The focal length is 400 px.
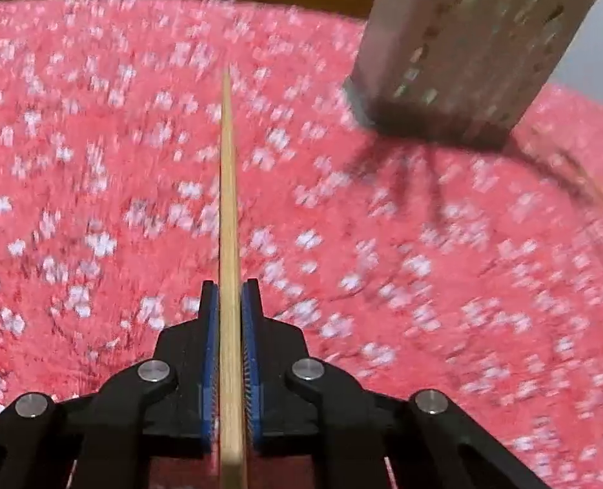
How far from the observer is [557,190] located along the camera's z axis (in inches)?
10.68

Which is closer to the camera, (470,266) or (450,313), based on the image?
(450,313)

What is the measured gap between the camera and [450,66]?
0.683 feet

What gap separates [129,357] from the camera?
0.132 meters

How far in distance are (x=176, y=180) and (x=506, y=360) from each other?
0.186 metres

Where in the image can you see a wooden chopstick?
(230, 193)

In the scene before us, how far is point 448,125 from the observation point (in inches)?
9.76

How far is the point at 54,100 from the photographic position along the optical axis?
191 mm

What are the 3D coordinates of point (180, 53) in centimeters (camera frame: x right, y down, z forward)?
(-8.1, -13.3, 24.4)

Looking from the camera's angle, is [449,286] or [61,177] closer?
[61,177]

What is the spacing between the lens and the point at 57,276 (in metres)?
0.139

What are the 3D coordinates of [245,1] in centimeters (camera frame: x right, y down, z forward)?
(-16.7, -83.3, 118.0)

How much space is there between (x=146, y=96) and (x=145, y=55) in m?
0.049

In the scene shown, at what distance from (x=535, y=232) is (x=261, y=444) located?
0.236 metres

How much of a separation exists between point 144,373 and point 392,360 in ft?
0.377

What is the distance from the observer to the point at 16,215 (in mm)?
147

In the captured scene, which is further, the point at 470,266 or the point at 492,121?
the point at 492,121

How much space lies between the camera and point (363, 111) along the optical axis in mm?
246

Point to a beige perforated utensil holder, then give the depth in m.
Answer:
(465, 32), 0.187 m
